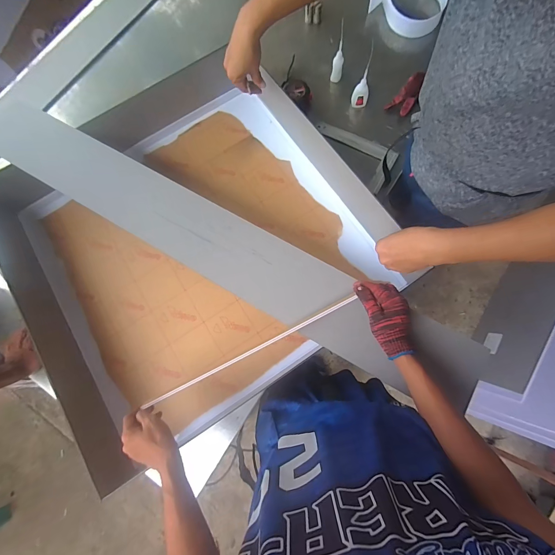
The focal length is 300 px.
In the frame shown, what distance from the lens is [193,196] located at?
2.205 feet

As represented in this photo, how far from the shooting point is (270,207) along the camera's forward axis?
82.4 cm

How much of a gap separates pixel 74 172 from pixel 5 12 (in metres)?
1.195

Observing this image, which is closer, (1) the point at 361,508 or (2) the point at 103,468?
(1) the point at 361,508

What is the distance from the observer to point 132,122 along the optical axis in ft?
2.800

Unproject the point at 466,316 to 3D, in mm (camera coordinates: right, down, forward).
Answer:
(891, 186, 1406)

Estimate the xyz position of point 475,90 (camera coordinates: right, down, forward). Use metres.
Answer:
(0.294, -0.278, 0.446)

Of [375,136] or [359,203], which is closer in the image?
[359,203]

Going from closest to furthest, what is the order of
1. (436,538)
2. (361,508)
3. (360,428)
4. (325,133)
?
(436,538), (361,508), (360,428), (325,133)

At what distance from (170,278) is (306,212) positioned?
399 millimetres

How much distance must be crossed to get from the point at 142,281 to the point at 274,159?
48.8 cm

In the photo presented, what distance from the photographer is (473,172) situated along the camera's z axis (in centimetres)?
56.9

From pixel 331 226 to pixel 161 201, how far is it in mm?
418

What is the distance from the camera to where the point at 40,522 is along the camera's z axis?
1.257 m

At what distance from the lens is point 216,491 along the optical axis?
1.292 m

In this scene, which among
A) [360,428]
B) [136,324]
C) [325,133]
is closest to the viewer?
[360,428]

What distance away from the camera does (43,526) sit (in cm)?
125.3

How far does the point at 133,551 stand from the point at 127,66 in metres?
1.856

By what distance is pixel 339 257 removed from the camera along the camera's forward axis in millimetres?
764

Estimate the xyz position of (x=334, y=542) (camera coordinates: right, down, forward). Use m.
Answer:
(0.047, 0.221, 0.247)

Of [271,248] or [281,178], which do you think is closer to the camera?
[271,248]

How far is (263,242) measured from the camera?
630 mm

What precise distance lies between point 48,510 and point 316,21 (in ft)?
6.889
